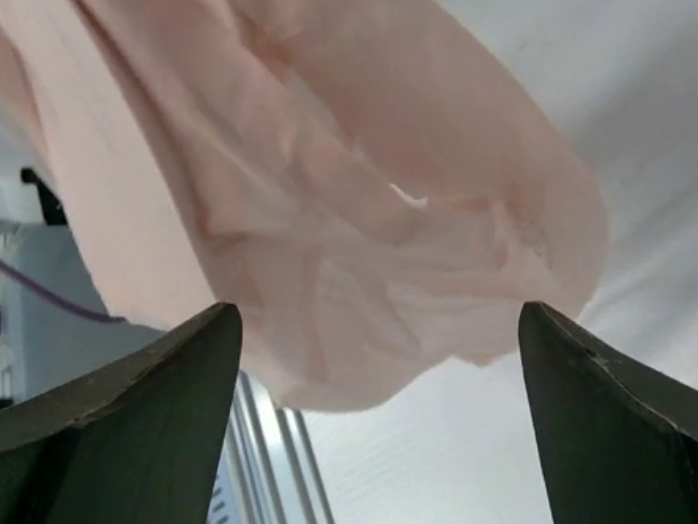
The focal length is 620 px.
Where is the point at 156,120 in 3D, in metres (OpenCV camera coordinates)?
(-0.052, -0.039, 0.171)

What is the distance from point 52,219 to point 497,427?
0.365 meters

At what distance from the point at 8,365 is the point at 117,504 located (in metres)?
0.928

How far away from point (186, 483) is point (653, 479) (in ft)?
0.256

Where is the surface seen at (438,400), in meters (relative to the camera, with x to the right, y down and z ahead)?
(0.054, 0.083, 0.371)

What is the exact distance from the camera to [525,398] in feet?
1.080

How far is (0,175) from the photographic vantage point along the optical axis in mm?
454

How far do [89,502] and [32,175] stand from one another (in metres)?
0.447

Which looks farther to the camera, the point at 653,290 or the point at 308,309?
the point at 653,290

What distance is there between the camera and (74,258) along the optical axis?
0.788 metres

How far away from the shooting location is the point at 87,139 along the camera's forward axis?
19.0 centimetres

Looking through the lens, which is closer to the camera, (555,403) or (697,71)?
(555,403)

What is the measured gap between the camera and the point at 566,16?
340mm

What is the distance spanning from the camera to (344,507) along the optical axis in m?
0.415

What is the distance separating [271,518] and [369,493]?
10.0cm

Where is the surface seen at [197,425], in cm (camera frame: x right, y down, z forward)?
(-2.8, 3.0, 11.9)

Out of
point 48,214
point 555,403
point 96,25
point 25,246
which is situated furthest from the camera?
point 25,246

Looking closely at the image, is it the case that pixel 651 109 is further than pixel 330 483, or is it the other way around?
pixel 330 483

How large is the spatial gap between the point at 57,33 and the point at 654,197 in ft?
0.860

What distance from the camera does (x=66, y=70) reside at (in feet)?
0.578

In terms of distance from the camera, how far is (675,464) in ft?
0.229

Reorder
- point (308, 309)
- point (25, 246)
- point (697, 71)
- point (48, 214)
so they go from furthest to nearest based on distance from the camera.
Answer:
point (25, 246), point (48, 214), point (697, 71), point (308, 309)

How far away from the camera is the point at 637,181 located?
299mm
